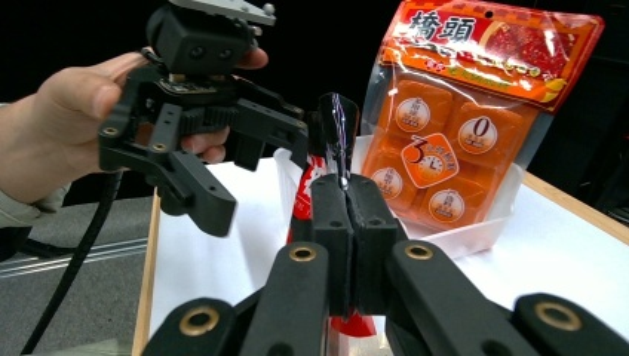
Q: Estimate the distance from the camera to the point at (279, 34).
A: 1.085 meters
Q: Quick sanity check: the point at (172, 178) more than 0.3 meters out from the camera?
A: no
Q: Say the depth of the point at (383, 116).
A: 0.354 meters
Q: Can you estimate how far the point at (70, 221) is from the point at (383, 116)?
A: 1.580 meters
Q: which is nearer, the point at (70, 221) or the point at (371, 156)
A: the point at (371, 156)
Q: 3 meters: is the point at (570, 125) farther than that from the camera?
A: no
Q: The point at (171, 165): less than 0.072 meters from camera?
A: no
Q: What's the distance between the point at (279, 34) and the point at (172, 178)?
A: 1.060 meters
